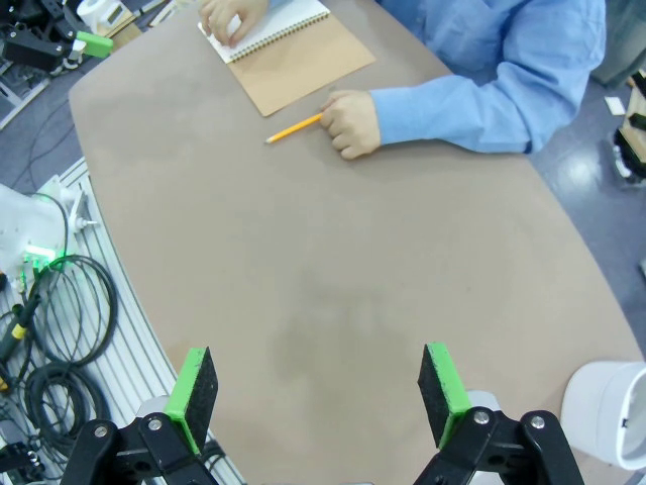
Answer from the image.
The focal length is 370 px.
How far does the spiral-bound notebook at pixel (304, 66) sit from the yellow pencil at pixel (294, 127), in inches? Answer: Close to 5.0 in.
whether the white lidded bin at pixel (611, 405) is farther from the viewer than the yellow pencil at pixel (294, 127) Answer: No.
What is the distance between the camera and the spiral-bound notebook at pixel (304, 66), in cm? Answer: That's 54.0 cm.
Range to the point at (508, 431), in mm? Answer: Roughly 89 mm from the viewpoint.
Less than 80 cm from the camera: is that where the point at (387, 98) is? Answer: Yes.
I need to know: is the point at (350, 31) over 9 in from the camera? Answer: Yes.
